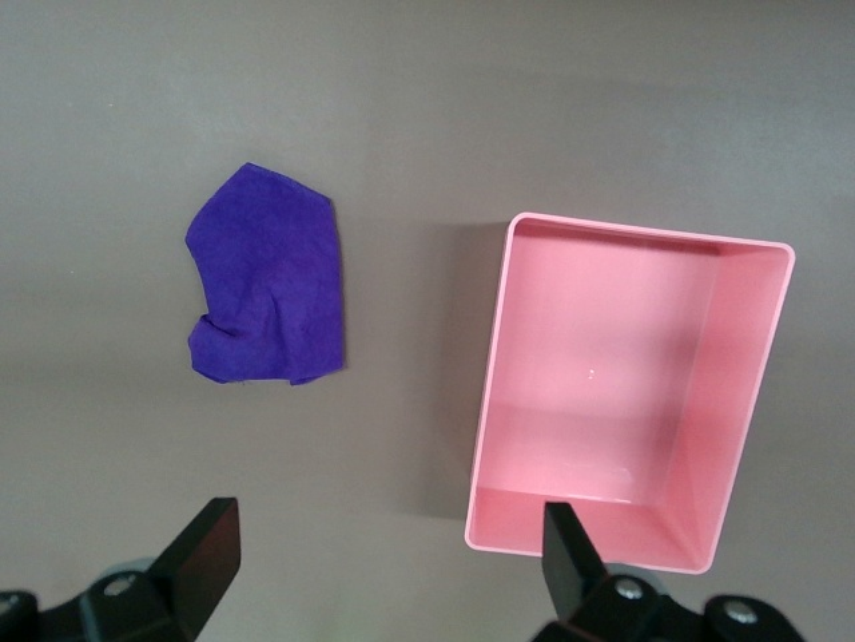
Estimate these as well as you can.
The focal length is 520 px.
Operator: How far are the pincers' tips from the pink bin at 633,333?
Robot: Around 0.448 m to the pink bin at 633,333.
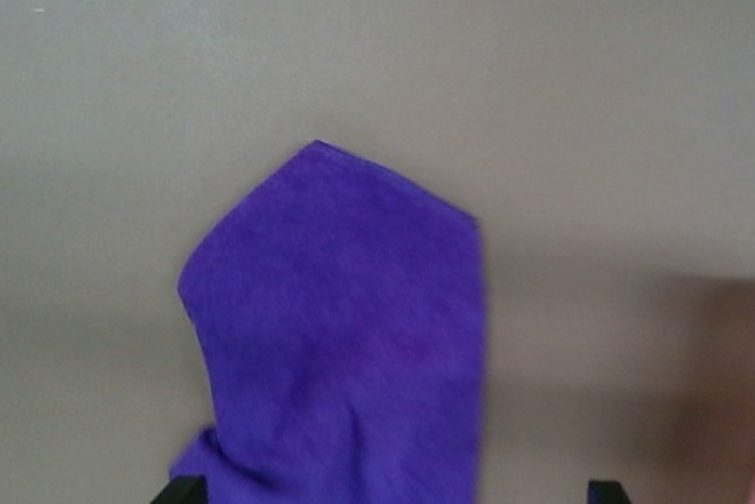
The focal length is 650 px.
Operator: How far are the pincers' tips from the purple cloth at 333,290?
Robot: Around 0.179 m to the purple cloth at 333,290.
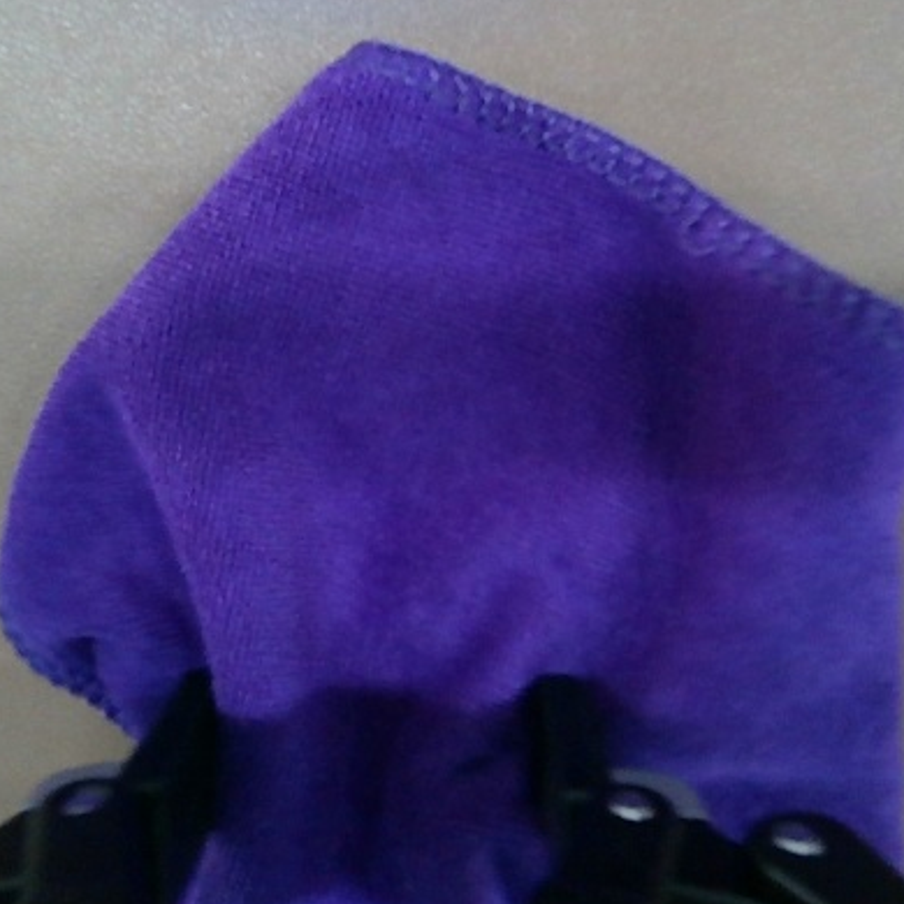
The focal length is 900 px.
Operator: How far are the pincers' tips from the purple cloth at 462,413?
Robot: Around 0.067 m to the purple cloth at 462,413.
